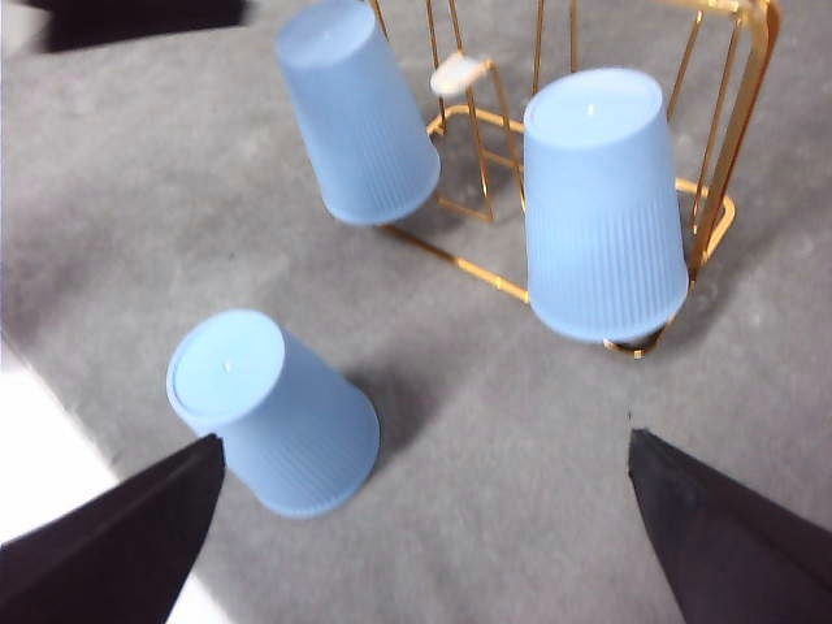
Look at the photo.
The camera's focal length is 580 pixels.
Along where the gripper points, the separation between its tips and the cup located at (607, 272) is 15 centimeters.
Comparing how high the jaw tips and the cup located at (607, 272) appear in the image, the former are lower.
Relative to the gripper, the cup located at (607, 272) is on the right.
